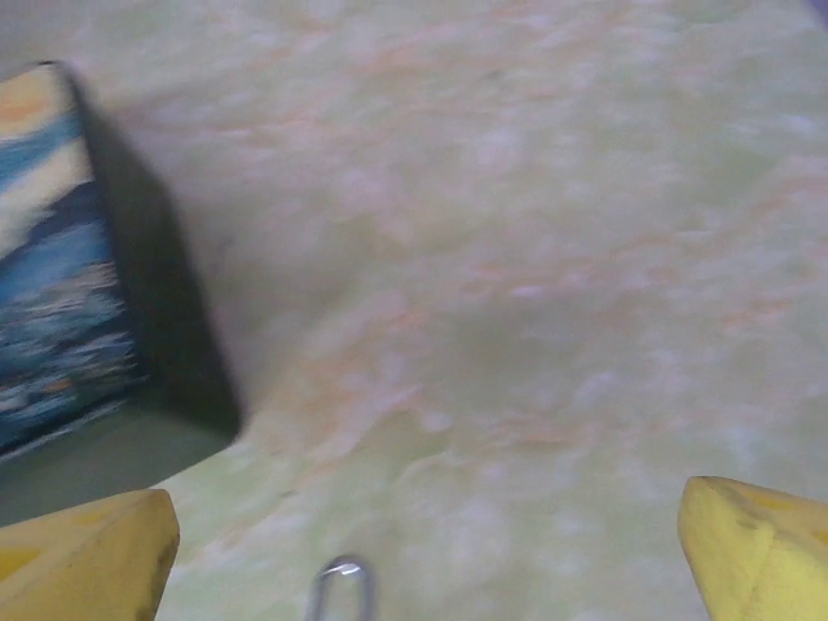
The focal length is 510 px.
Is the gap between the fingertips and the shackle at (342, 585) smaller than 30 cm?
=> yes
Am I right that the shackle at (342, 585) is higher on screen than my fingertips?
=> no
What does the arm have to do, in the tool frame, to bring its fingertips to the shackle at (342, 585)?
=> left: 3.3 cm, then down: 11.5 cm, then forward: 6.9 cm
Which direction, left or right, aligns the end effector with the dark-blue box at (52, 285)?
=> left
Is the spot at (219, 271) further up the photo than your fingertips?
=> yes
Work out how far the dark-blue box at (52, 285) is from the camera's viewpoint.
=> 17.7 cm
